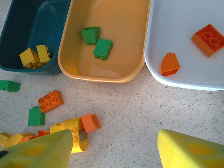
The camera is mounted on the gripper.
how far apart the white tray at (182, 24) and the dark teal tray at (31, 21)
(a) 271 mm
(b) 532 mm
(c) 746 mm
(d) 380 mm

(d) 380 mm

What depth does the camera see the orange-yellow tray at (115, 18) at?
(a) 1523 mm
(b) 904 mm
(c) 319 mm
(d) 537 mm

(c) 319 mm

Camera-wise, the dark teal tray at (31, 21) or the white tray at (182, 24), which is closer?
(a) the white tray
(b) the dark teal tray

(a) the white tray

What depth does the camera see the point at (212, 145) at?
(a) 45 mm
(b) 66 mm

(b) 66 mm

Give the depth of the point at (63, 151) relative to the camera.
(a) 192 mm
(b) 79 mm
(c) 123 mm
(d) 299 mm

(b) 79 mm

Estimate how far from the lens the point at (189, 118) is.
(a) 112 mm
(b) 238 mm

(b) 238 mm

